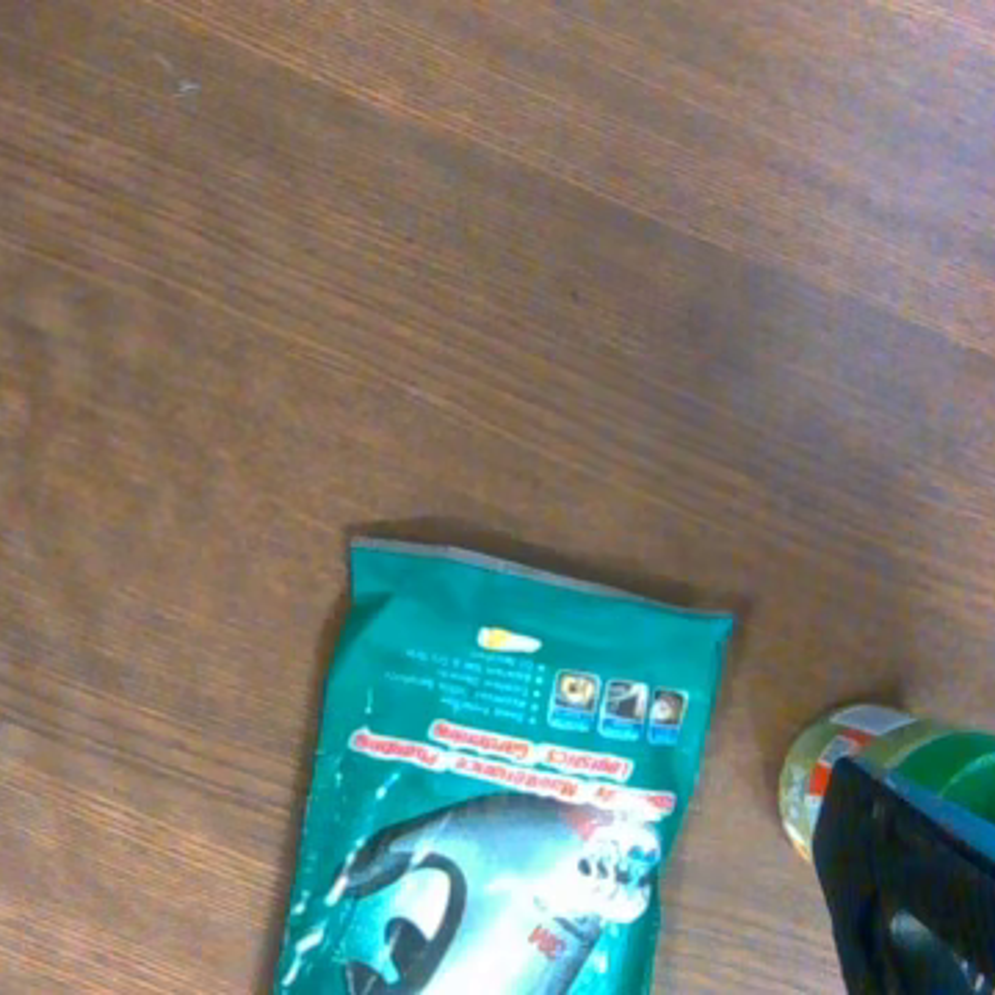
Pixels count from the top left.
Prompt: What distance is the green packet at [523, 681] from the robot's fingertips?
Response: About 22.4 cm from the green packet at [523, 681].

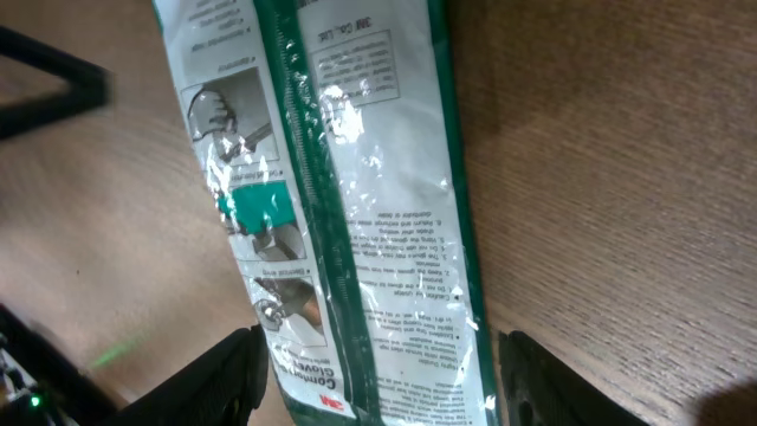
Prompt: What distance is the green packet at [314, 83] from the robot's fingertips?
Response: About 10.0 cm from the green packet at [314, 83].

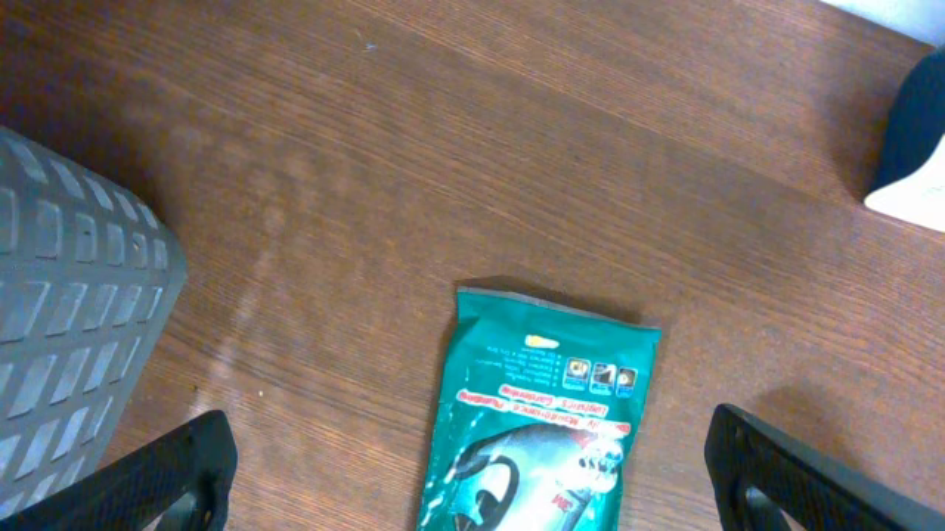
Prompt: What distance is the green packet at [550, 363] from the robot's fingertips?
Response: About 22.6 cm from the green packet at [550, 363].

